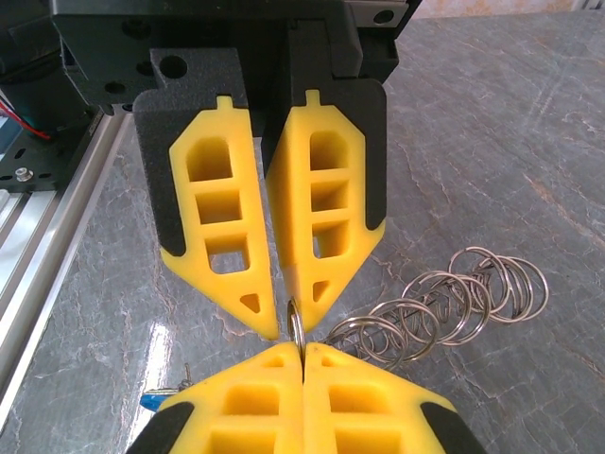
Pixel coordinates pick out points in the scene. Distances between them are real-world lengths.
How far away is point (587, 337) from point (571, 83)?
33.8 cm

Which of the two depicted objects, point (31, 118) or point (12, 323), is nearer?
point (12, 323)

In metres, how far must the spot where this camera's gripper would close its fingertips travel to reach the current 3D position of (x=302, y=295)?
0.018

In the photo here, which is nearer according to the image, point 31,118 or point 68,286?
point 68,286

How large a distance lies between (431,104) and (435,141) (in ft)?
0.222

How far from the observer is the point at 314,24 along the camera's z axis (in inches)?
3.78

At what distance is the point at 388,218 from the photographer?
30.5cm

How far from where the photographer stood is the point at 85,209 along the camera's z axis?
0.319 metres

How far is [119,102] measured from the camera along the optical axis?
11.2cm

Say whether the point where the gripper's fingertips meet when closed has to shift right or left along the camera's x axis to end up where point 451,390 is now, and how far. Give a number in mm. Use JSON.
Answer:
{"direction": "right", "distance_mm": 86}

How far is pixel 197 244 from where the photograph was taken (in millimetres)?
92

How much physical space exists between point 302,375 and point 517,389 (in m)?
0.202

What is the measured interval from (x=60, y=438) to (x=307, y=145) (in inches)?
8.83

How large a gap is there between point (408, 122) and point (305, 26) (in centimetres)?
31.9

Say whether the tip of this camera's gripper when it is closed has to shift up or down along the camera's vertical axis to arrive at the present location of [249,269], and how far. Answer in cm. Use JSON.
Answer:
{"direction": "up", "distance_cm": 2.3}

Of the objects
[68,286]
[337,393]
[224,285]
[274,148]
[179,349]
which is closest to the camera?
[337,393]

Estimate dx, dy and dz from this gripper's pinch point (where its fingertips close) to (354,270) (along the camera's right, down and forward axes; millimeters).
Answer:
(13, -22, 12)

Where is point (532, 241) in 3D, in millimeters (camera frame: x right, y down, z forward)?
(176, 14, 285)

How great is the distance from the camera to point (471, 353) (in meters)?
0.231

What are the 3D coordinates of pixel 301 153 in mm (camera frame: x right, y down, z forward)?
(-1, -18, 97)

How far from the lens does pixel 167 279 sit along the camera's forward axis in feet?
0.887

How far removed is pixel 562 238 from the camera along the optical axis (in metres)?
0.287

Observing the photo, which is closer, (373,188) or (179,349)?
(373,188)

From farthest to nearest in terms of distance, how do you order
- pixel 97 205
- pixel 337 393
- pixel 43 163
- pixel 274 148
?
pixel 43 163 > pixel 97 205 > pixel 274 148 > pixel 337 393

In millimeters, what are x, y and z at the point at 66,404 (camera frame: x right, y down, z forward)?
(-142, 107, 216)

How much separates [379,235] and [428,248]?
0.631 feet

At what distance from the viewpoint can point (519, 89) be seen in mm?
428
